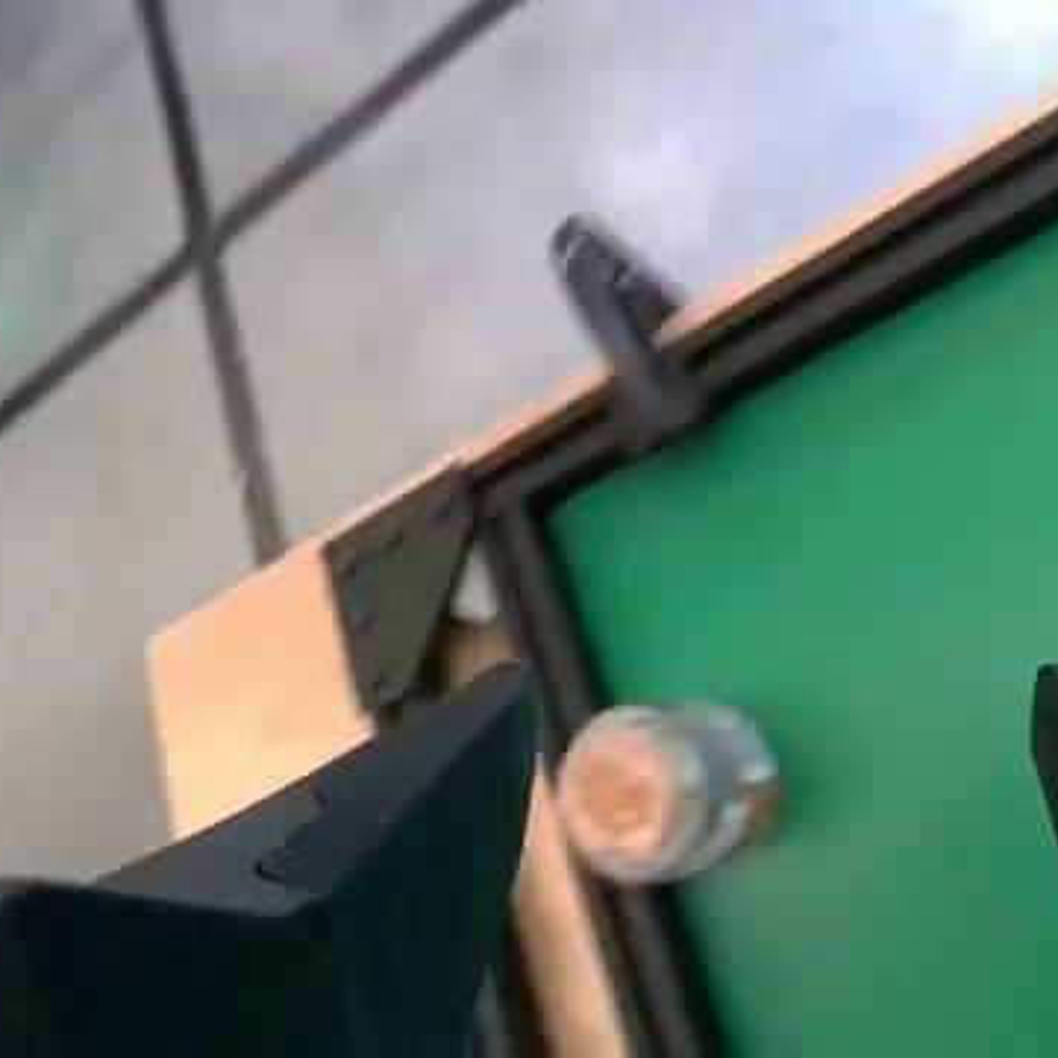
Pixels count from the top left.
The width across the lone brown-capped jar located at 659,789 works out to 41 millimeters.
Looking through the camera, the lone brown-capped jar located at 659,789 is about 211 millimeters away.
